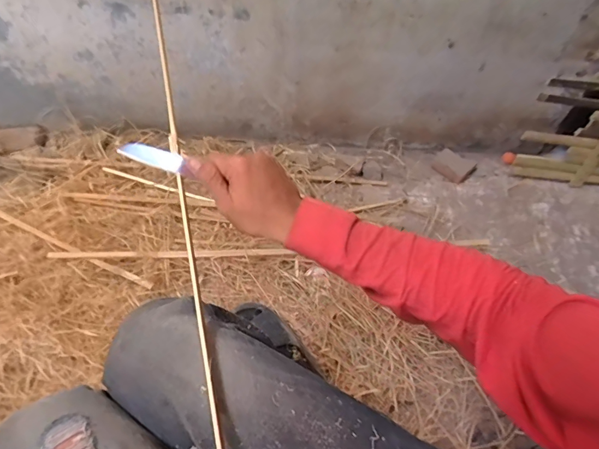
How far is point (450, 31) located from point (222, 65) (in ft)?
1.813

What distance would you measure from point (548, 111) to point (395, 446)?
3.373 feet

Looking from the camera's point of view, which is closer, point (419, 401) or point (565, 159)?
point (419, 401)

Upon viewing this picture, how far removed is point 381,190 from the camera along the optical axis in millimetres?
1148

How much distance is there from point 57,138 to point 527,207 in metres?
1.373

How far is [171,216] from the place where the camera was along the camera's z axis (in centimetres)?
101.3

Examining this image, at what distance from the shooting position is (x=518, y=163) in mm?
1151

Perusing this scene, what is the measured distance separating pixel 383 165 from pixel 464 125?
0.835 feet

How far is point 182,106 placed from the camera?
1.162 meters

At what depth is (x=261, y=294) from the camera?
0.945m

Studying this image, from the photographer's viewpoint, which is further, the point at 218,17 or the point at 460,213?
the point at 460,213

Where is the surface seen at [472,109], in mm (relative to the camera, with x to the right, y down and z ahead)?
(480, -317, 1115)

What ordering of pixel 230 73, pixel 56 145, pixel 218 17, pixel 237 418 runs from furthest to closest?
pixel 56 145, pixel 230 73, pixel 218 17, pixel 237 418

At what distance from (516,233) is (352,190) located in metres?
0.461

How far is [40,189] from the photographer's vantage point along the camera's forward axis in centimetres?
104.0

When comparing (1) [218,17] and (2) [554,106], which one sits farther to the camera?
(2) [554,106]

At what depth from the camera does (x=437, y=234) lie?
3.534ft

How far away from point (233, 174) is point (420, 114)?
2.783 ft

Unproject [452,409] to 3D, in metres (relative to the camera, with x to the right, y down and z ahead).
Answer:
(0.313, 0.378, 0.815)

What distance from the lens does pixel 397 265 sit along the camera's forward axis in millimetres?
419

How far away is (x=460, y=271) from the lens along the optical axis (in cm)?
40.5

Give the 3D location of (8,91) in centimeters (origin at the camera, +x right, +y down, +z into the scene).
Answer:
(-80.7, -36.8, 111.8)

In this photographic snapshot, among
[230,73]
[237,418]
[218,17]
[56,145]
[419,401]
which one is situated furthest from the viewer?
[56,145]
